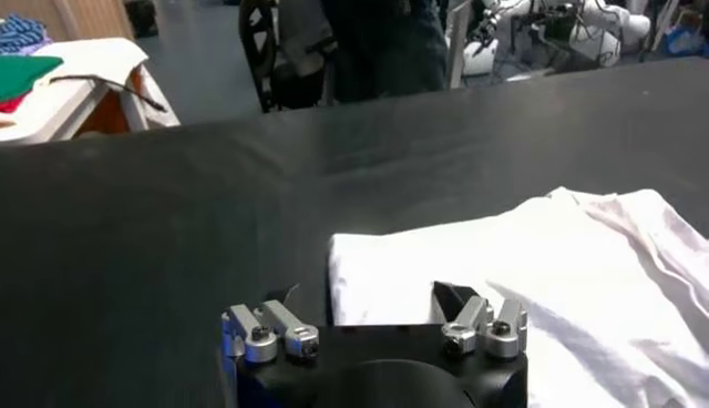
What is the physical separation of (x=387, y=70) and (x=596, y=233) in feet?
3.130

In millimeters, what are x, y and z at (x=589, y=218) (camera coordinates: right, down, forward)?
(221, 13, 341)

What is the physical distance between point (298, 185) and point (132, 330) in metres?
0.212

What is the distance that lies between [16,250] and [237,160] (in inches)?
9.06

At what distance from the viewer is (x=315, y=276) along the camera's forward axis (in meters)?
0.313

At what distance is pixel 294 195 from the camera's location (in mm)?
401

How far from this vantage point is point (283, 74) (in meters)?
1.669

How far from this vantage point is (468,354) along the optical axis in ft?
0.487

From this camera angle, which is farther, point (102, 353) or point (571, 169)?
point (571, 169)

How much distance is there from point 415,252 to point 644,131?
1.452 feet

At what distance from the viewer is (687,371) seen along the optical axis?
0.230 m

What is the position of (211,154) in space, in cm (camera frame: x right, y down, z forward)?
(-18.7, -6.5, 46.7)

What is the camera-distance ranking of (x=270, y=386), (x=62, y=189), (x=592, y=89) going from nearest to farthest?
(x=270, y=386) → (x=62, y=189) → (x=592, y=89)

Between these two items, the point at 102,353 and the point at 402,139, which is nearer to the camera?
the point at 102,353

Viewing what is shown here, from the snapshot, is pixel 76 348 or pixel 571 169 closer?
pixel 76 348

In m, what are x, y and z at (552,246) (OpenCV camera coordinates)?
(0.171, 0.036, 0.316)

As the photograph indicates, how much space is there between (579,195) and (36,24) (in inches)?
48.43

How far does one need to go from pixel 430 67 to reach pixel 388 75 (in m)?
0.140

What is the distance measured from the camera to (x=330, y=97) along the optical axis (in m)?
1.564

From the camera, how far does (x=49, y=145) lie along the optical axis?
489 millimetres

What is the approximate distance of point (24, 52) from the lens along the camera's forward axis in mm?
817

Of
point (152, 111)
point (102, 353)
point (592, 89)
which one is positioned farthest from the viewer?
point (152, 111)

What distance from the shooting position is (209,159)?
1.510ft
